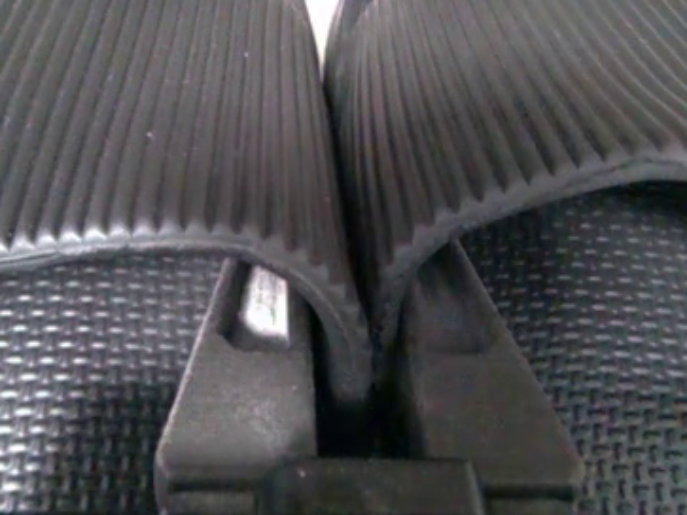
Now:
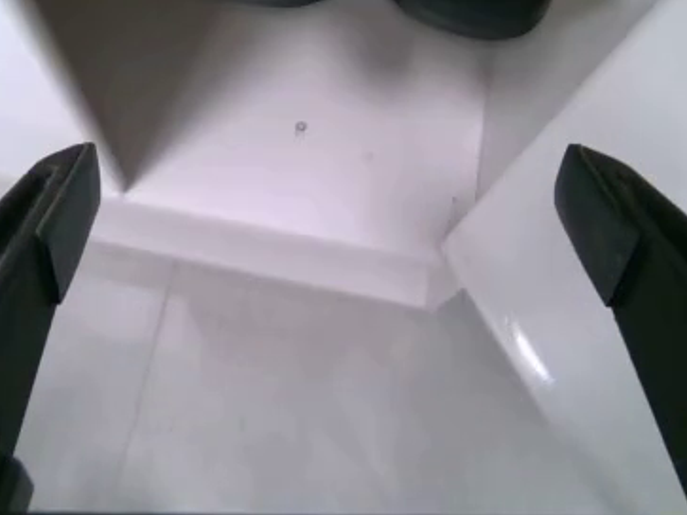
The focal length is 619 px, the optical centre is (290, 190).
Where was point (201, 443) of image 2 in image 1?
out of view
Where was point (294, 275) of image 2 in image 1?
out of view
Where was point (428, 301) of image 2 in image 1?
out of view
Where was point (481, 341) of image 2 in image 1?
out of view
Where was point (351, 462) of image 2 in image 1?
out of view
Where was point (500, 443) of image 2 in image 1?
out of view
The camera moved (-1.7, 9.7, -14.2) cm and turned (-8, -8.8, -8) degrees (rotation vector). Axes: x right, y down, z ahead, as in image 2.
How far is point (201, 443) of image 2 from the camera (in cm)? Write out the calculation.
Same point in image 1: out of view, so can't triangulate
Estimated depth ~ 56.4 cm
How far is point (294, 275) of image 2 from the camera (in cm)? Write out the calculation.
Same point in image 1: out of view, so can't triangulate
Estimated depth ~ 60.6 cm
